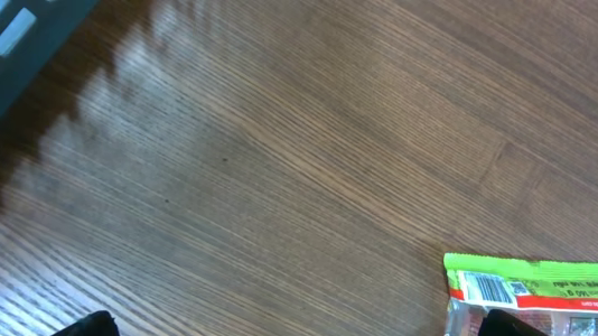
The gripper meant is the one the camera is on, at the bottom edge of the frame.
[request] How far forward, along the gripper's axis, is the barcode near (x=485, y=285) from the tips of the jaws in metres? No need to be exact.
[reply] 0.13 m.
[request] how far left or right do the fingers have to go to be in line with the barcode near (x=485, y=285)
Report lengths in metres. No need to be exact.
[reply] I'd say 0.13 m to the right.
